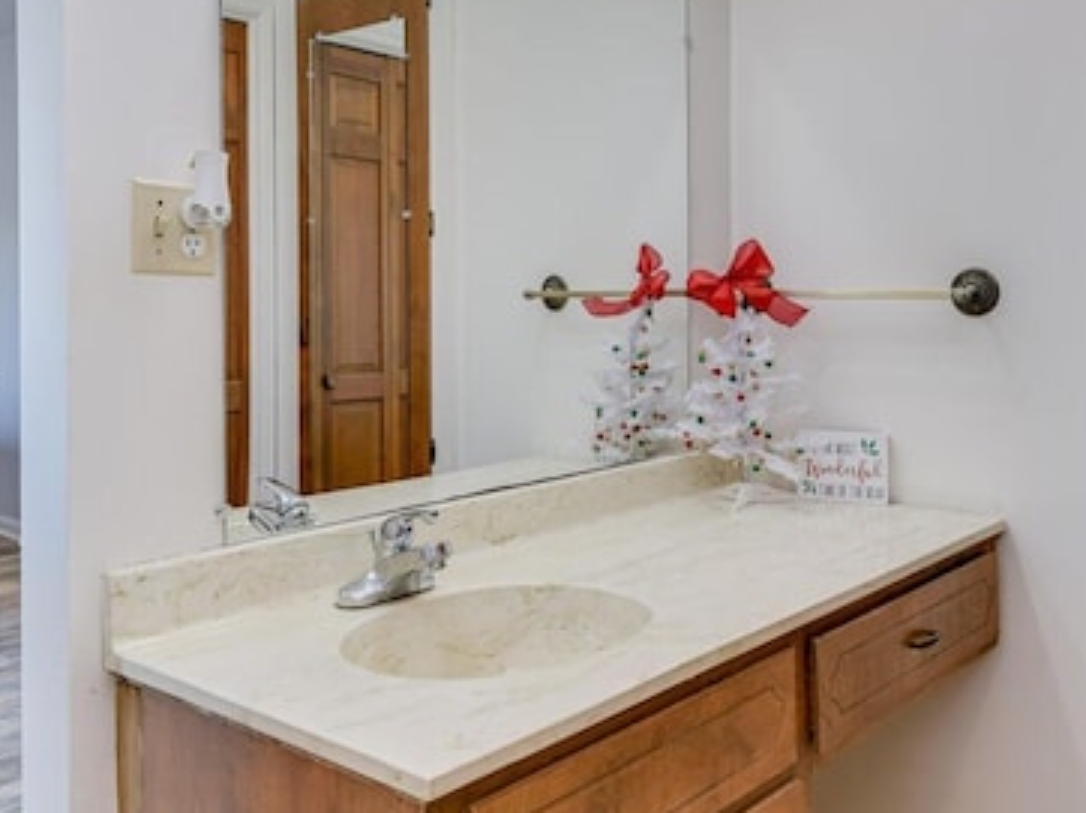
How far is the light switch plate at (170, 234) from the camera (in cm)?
139.9
